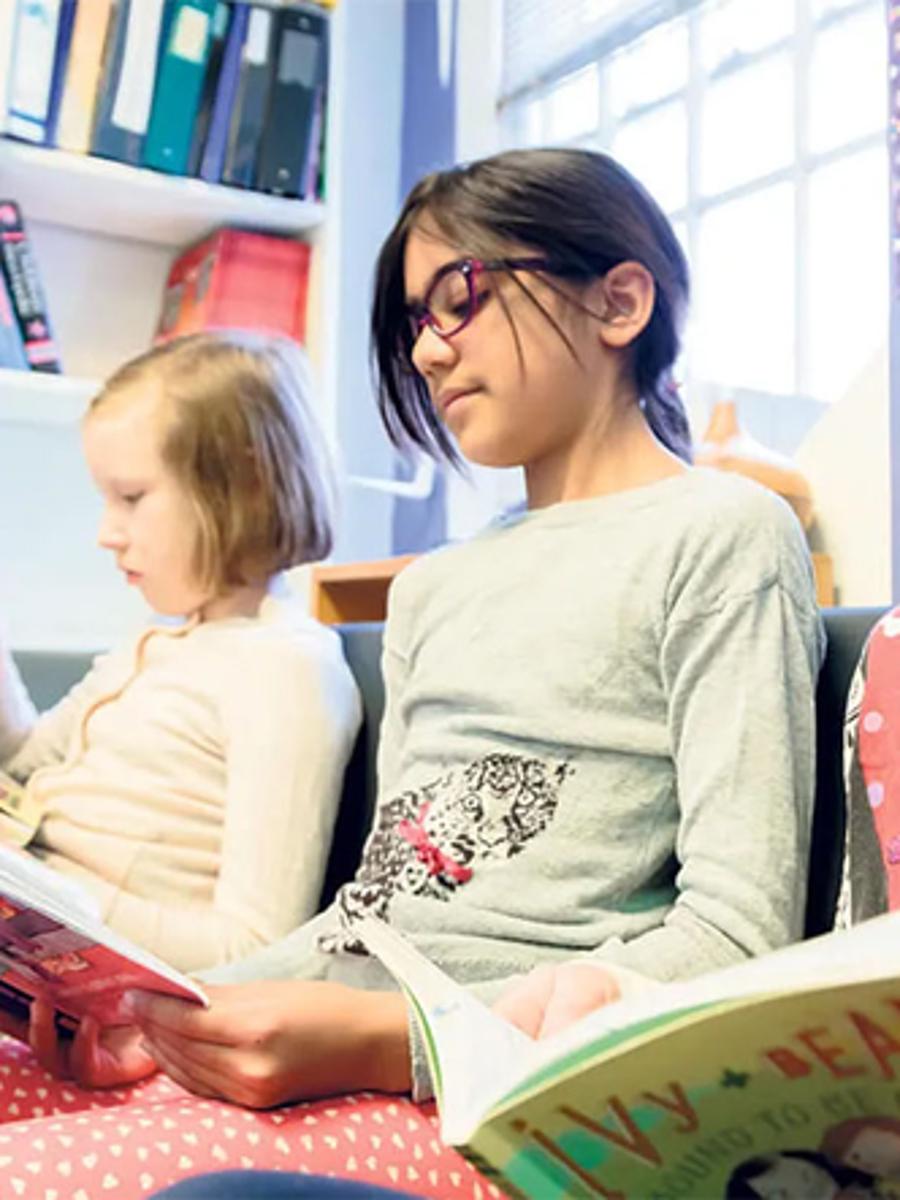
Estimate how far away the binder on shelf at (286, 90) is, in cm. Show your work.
Edge pixels: (304, 5), (281, 196)
Real size ≈ 29.7 cm
Size in the image = sqrt((304 - 281)^2 + (196 - 5)^2) = 192 px
Focal length ≈ 1480 px
Depth = focal length * real size / size in the image = 1480 * 29.7 / 192 = 228.9 cm
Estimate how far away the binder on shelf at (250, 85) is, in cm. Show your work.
Edge pixels: (266, 5), (236, 187)
Real size ≈ 28.1 cm
Size in the image = sqrt((266 - 236)^2 + (187 - 5)^2) = 184 px
Depth = focal length * real size / size in the image = 1480 * 28.1 / 184 = 226.0 cm
